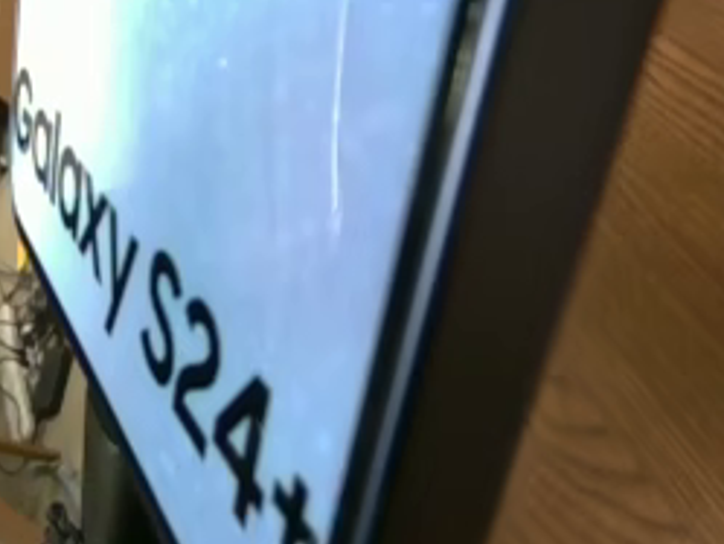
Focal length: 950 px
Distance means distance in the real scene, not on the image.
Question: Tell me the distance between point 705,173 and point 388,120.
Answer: 52 cm.

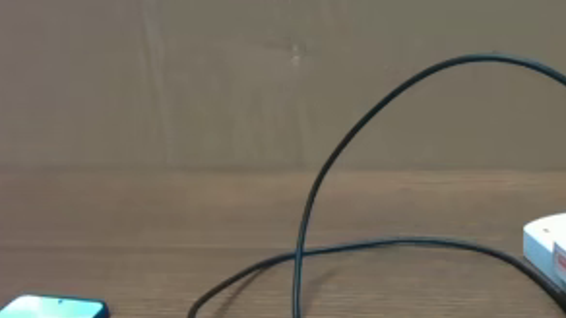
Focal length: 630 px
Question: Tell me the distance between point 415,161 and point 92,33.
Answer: 34 cm.

